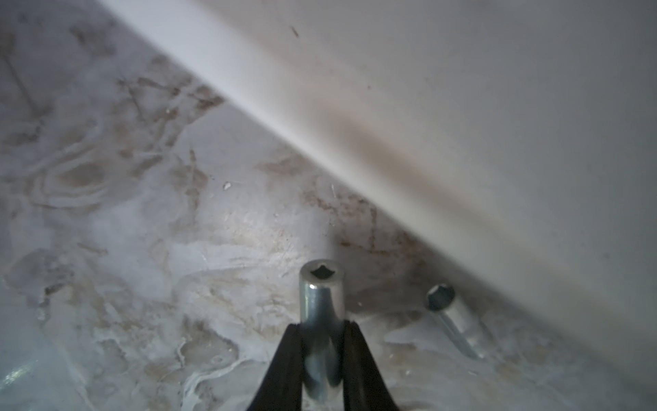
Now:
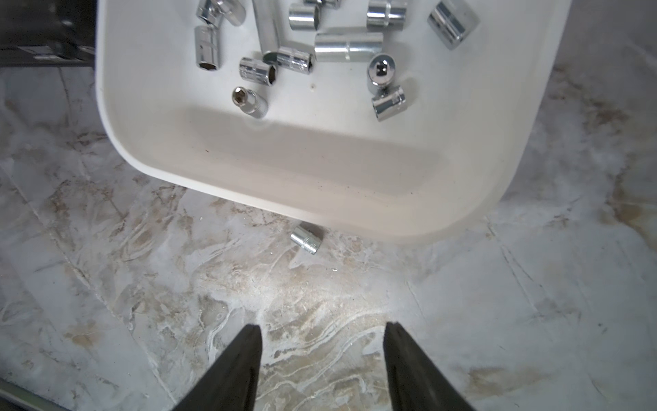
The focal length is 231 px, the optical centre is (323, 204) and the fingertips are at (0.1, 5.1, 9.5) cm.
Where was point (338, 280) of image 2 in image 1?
[470, 389]
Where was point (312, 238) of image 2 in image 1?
[473, 324]
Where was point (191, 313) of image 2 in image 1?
[165, 336]
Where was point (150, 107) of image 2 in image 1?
out of view
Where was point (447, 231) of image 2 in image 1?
out of view
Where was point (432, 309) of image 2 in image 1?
out of view
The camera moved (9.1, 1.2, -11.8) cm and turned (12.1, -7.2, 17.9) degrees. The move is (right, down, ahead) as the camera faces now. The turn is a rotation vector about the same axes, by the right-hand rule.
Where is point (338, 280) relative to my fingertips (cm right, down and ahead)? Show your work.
Match in image 1: (470, 389)
Lens distortion: small
With the camera's turn undone = (470, 389) rotated by (-12.1, 7.2, -17.9) degrees = (635, 434)
Shift in x = 635 - 338 = 297 px
Pixels from centre = 635 - 323 = 312 px
Depth = (focal length * move right - pixels from centre * move ahead) / shift = (231 * 9.1 - 312 * (-11.8)) / 297 = (2102.1 - (-3681.6)) / 297 = 5783.7 / 297 = 19.5 cm
Right of the camera ≈ 1.3 cm
Down from the camera ≈ 6.0 cm
From the fingertips = (right, down, depth) - fingertips = (1.3, 6.0, 19.5) - (0.1, 5.1, 9.5) = (1.2, 0.9, 10.0) cm
Would the fingertips close on that exact spot? no
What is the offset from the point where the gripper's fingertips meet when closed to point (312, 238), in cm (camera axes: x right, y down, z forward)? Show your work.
Match in image 1: (473, 324)
Lens distortion: small
With the camera's turn undone = (473, 324) rotated by (-12.1, 7.2, -17.9) degrees = (590, 339)
Shift in x = 590 - 312 = 278 px
Pixels from centre = 590 - 323 = 267 px
Depth = (focal length * move right - pixels from centre * move ahead) / shift = (231 * 9.1 - 267 * (-11.8)) / 278 = (2102.1 - (-3150.6)) / 278 = 5252.7 / 278 = 18.9 cm
Right of the camera ≈ -0.9 cm
Down from the camera ≈ 2.6 cm
From the fingertips = (right, down, depth) - fingertips = (-0.9, 2.6, 18.9) - (0.1, 5.1, 9.5) = (-1.0, -2.5, 9.4) cm
Would the fingertips close on that exact spot? no
